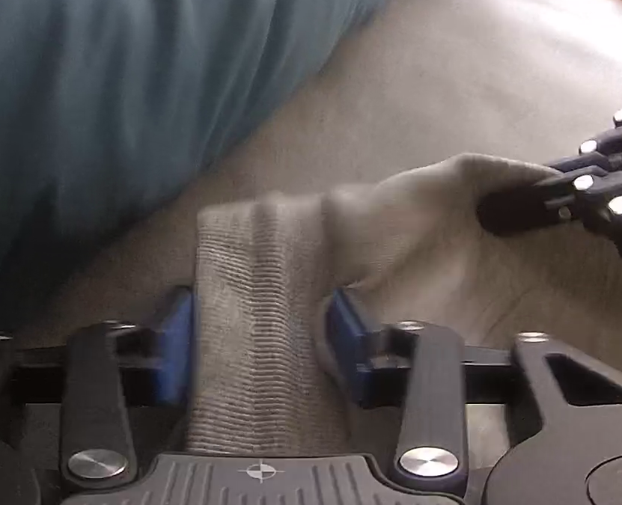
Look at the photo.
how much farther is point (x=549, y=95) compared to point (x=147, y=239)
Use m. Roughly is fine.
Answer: 0.20 metres
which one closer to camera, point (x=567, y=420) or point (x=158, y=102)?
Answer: Point (x=567, y=420)
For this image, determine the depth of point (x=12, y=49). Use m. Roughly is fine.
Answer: 0.11 metres
